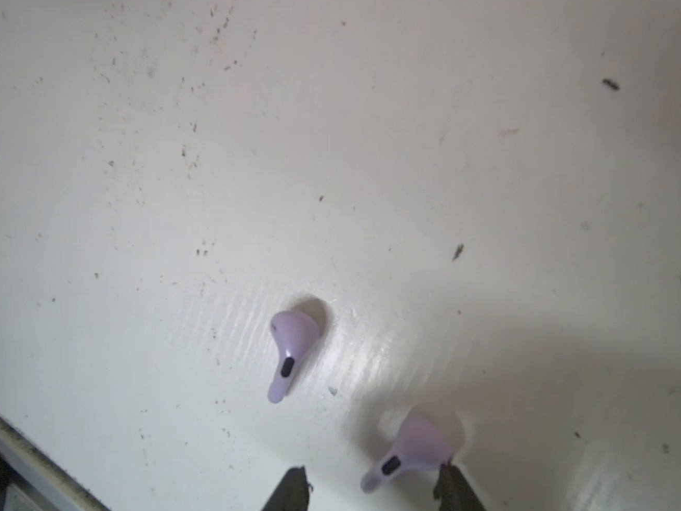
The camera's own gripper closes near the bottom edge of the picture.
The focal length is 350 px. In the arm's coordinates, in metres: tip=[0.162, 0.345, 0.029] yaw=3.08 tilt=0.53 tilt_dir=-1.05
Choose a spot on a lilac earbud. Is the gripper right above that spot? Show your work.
Lilac earbud: pixel (295, 330)
Spot straight below the gripper: (378, 468)
Gap right in the image ≈ -0.025 m
Gap up in the image ≈ 0.038 m
Image right, in the arm's axes = (cos(yaw), sin(yaw)) = (cos(3.08), sin(3.08)) = (-0.998, 0.062)
Image up, in the arm's axes = (-sin(yaw), cos(yaw)) = (-0.062, -0.998)
Move = gap right × image right + gap up × image up = -0.025 × (-0.998, 0.062) + 0.038 × (-0.062, -0.998) = (0.023, -0.039) m
Goal = tip + move = (0.162, 0.345) + (0.023, -0.039) = (0.185, 0.306) m
Distance to move = √(0.023² + (-0.039)²) = 0.045 m
Lined up (within 0.02 m)? 0.045 ≥ 0.02, so no
